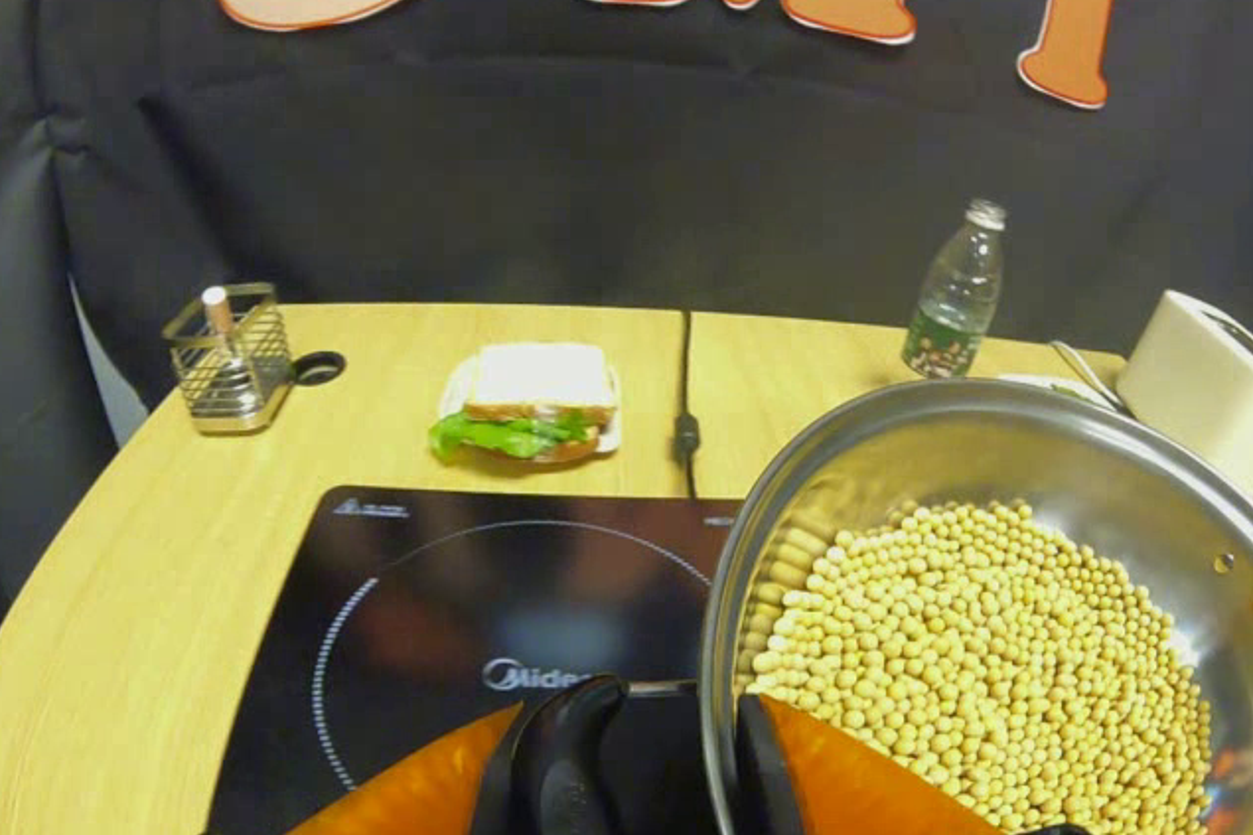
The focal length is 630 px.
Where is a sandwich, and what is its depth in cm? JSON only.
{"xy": [531, 415], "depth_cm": 45.6}
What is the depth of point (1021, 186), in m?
0.596
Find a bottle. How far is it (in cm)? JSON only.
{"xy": [961, 287], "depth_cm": 45.3}
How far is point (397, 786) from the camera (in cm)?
9.8
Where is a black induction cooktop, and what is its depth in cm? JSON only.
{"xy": [470, 599], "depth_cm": 29.4}
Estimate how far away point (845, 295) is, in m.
0.715
